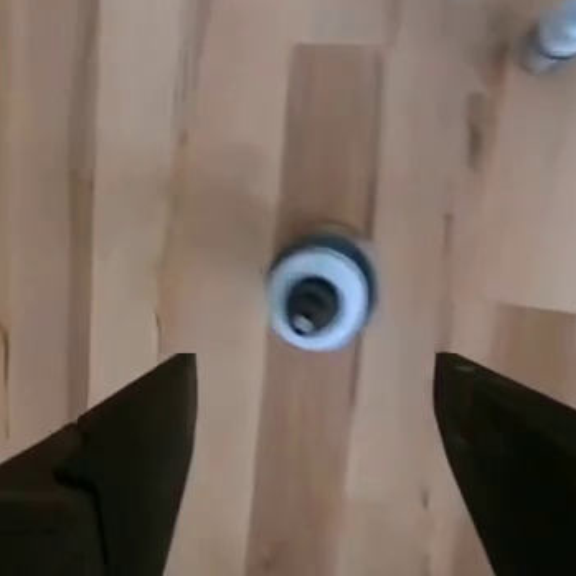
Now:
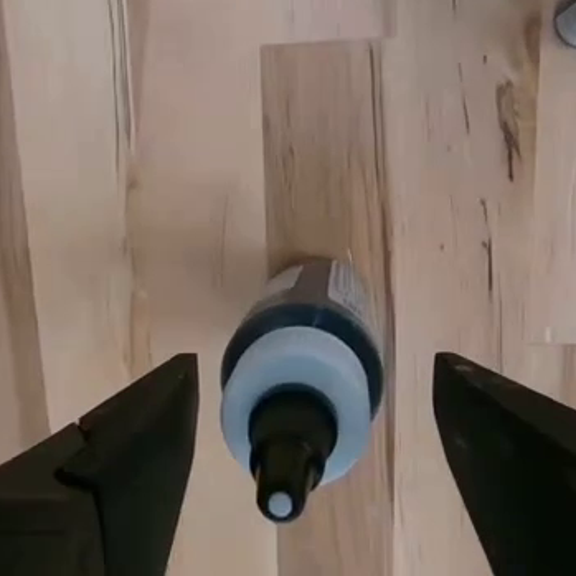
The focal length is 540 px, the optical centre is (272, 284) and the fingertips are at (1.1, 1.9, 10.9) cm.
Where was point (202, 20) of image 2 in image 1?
[252, 17]
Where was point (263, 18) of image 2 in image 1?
[299, 21]
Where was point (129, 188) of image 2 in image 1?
[180, 143]
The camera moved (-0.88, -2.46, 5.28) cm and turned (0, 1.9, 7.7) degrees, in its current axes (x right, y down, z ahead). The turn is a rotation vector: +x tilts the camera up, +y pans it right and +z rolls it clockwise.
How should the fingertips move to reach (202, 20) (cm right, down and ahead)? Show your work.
In image 1: (252, 17)
Lens distortion: small
Without the rotation = (252, 17) rotated by (0, -1.9, -7.7) degrees = (198, 23)
Disparity in x = 198 - 202 = -4 px, too small to triangulate
Depth ≈ 17.8 cm
Right of the camera = (x - centre x) * depth / focal length = (202 - 272) * 17.8 / 540 = -2.3 cm
Down from the camera = (y - centre y) * depth / focal length = (20 - 284) * 17.8 / 540 = -8.7 cm
From the fingertips = (right, down, depth) - fingertips = (-2.3, -8.7, 17.8) - (1.1, 1.9, 10.9) = (-3.4, -10.6, 6.9) cm
Between the fingers? no
